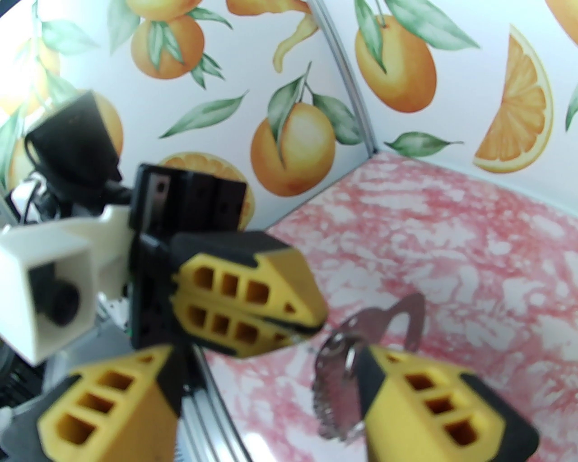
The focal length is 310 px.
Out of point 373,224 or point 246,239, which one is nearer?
point 246,239

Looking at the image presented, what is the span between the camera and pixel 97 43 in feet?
1.733

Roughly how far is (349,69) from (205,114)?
0.445m

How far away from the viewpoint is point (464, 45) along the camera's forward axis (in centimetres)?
42.4

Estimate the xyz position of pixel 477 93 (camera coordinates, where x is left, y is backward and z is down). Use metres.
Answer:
(-0.436, -0.471, -0.263)

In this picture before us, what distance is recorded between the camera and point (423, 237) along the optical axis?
1.728 ft

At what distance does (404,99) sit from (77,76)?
83.0 cm

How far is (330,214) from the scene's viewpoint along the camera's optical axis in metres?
0.721

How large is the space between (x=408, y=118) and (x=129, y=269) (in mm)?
789

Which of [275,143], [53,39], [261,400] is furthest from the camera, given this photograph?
[275,143]

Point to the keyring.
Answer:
(330, 360)

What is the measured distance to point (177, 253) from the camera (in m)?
0.124

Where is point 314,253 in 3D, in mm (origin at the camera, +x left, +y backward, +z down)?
(-93, -634, 74)

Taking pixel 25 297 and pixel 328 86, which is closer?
pixel 25 297

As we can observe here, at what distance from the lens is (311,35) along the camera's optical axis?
0.741m

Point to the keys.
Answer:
(329, 397)

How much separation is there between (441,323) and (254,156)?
61.7 centimetres

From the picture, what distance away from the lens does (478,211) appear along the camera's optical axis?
19.64 inches

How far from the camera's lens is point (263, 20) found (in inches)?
26.49
